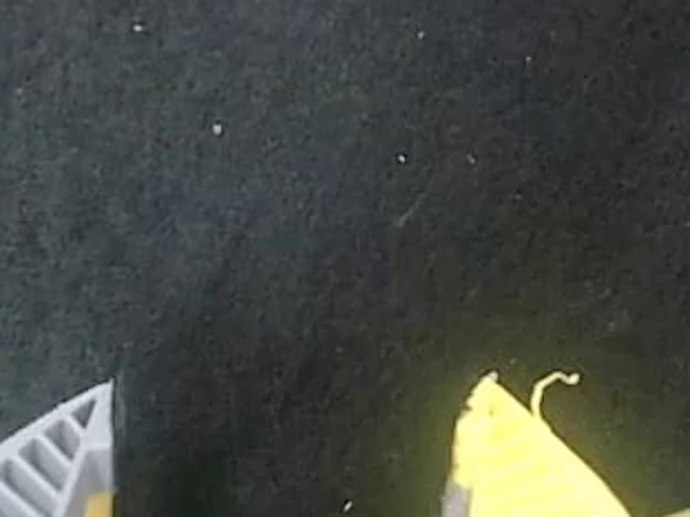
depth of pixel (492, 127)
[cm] 15.8 cm
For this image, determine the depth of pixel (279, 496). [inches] 5.7 in
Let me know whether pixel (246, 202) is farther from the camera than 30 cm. nope
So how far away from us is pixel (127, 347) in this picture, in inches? 5.6 in
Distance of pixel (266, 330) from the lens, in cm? 14.7 cm
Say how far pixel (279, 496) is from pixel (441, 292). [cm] 3.9 cm
